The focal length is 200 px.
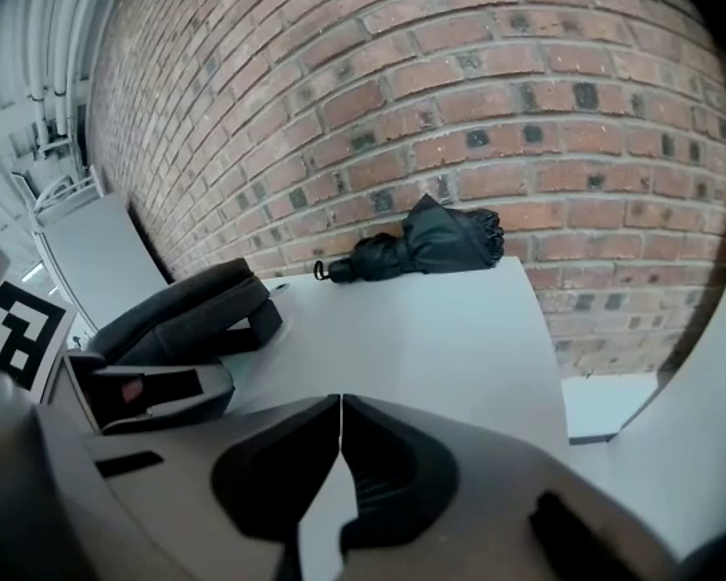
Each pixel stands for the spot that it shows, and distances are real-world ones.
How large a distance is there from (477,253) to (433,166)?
0.152m

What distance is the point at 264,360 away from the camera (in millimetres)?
252

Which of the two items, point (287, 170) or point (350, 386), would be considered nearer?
point (350, 386)

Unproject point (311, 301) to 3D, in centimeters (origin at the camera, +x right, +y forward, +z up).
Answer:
(-9.2, 35.1, -2.0)

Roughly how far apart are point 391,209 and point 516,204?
8.09 inches

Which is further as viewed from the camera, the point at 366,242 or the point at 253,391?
the point at 366,242

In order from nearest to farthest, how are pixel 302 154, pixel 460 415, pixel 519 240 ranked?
pixel 460 415, pixel 519 240, pixel 302 154

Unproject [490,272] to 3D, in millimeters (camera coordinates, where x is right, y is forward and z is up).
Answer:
(181, 265, 26)

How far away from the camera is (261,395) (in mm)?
201

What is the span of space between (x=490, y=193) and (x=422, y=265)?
161mm

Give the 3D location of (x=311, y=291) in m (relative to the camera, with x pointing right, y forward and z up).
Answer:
(-0.102, 0.390, -0.001)

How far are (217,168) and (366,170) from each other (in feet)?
1.364

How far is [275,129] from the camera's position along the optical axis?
319 millimetres

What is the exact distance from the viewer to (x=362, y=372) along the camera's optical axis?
0.652 ft

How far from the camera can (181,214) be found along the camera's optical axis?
1.914 feet

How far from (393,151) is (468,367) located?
0.320 meters

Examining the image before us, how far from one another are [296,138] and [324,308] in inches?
12.84

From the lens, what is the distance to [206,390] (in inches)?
4.21

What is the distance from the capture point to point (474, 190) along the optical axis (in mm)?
282

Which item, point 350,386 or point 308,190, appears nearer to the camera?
point 350,386

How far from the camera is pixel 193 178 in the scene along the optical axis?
0.460m

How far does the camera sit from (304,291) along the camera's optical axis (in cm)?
40.0

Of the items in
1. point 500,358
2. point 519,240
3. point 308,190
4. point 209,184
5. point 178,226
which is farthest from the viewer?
point 178,226
